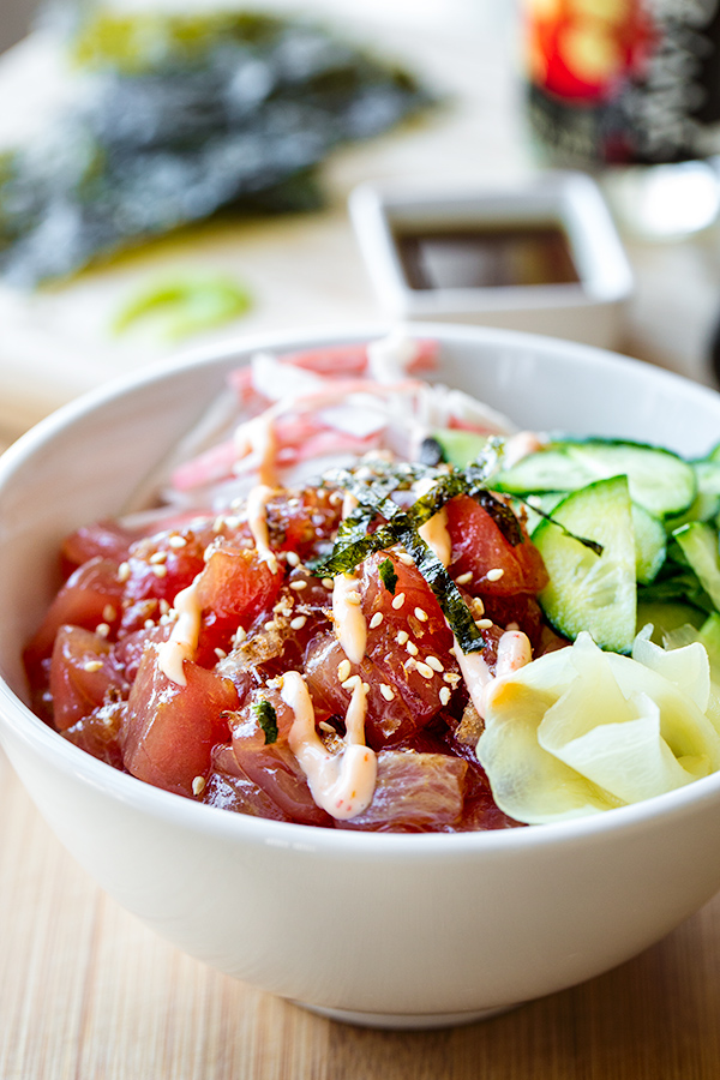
will need to grip the nori seaweed strip near (424,567), how wide is it
Use metres. Answer in a sentence.
To grasp the nori seaweed strip near (424,567), the gripper must open about 0.004 meters.
What distance is there between the small white sauce dish near (499,215) and the sliced cucumber near (606,461) (metres)? Answer in a sentence.
As the crow flies, the small white sauce dish near (499,215) to the sliced cucumber near (606,461) is 0.215 meters.
which one is more distant the sliced cucumber near (606,461) or the small white sauce dish near (499,215)
Answer in a sentence.
Of the pair the sliced cucumber near (606,461) and the small white sauce dish near (499,215), the one farther out is the small white sauce dish.
